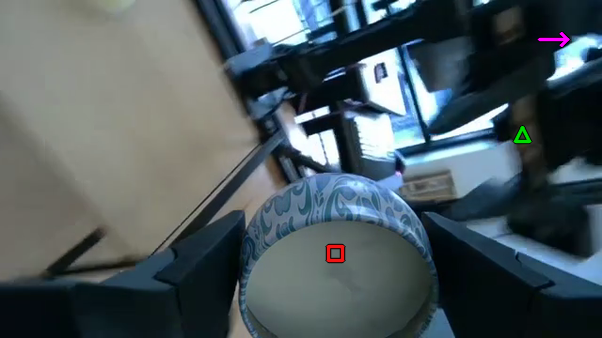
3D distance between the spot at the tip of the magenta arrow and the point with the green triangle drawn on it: 6cm.
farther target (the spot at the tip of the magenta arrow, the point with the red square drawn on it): The spot at the tip of the magenta arrow.
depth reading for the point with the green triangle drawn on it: 21cm.
